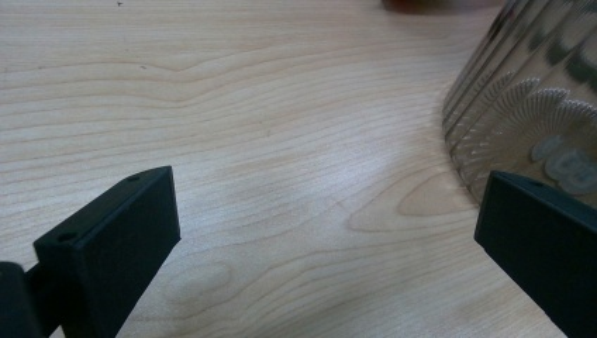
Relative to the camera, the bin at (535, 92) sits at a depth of 123mm.
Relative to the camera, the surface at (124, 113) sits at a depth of 152mm.
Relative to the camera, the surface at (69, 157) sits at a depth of 134mm.
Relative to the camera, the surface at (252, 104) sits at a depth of 171mm.
